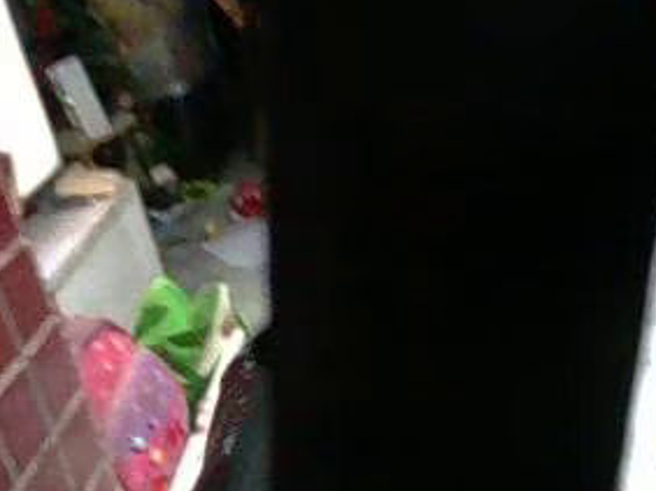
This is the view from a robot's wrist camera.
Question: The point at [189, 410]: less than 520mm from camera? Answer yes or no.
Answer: no

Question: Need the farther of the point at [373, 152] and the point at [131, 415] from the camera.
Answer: the point at [131, 415]

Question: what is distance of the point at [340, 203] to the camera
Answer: 52mm

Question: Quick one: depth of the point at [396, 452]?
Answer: 53mm

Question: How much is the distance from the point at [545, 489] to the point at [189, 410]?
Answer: 922mm

